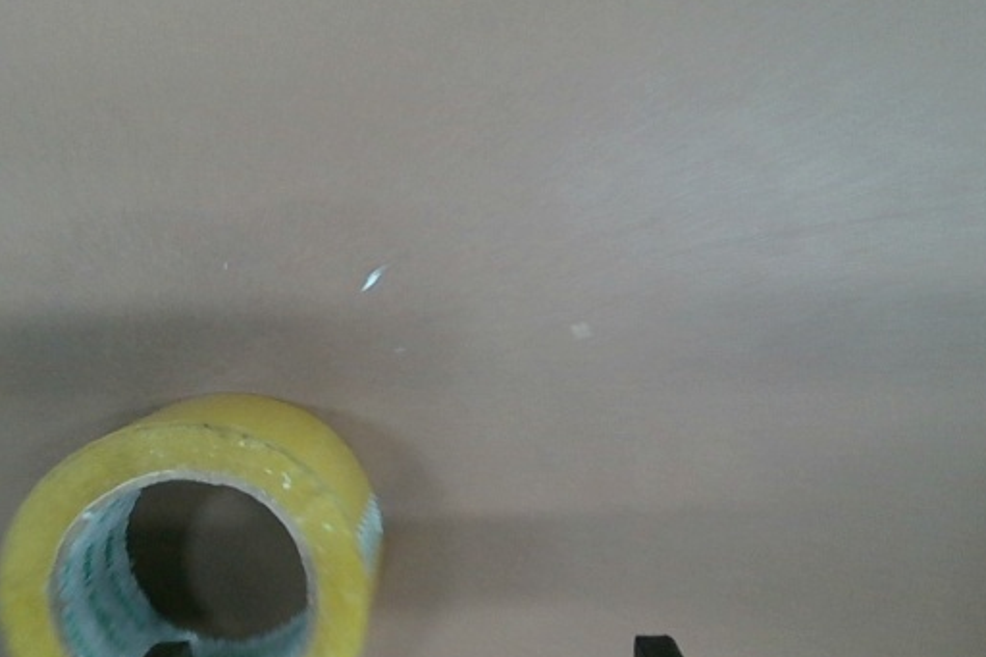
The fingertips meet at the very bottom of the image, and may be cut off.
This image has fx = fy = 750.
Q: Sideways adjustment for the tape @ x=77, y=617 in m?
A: 0.11 m left.
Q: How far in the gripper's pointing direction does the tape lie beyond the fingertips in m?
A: 0.06 m.
